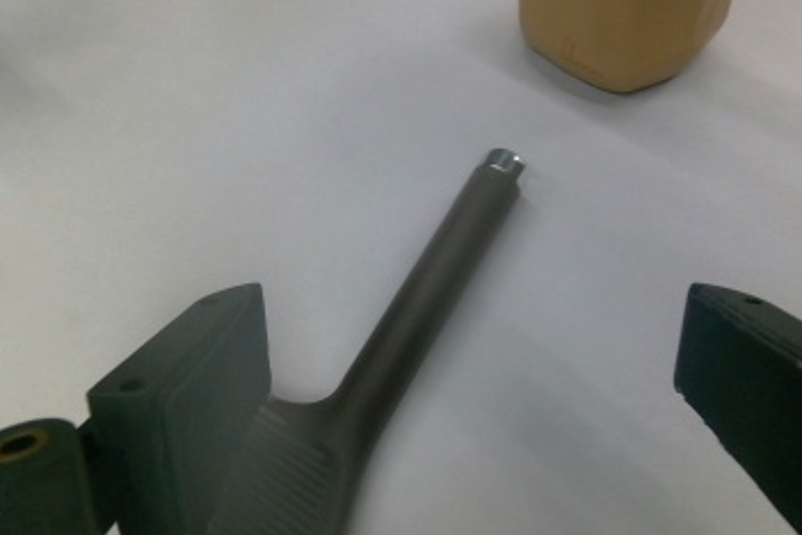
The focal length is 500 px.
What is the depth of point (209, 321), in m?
0.079
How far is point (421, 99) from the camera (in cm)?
21.6
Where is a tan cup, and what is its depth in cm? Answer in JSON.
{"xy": [624, 37], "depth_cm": 18.0}
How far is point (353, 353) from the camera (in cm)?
16.6
